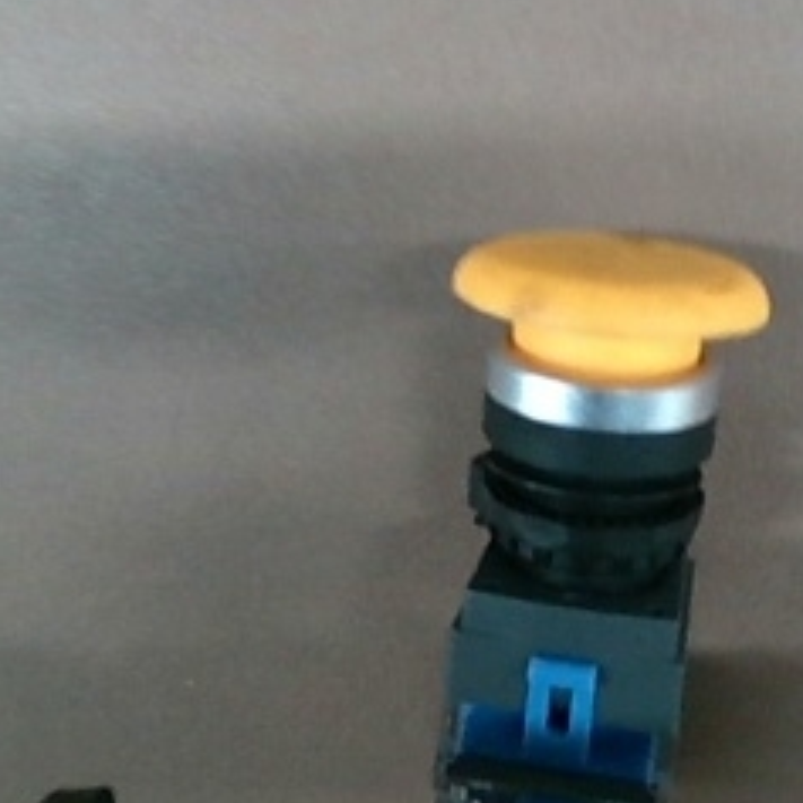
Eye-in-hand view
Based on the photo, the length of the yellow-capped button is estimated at 3.7 centimetres.
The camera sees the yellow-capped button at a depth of 15.7 centimetres.
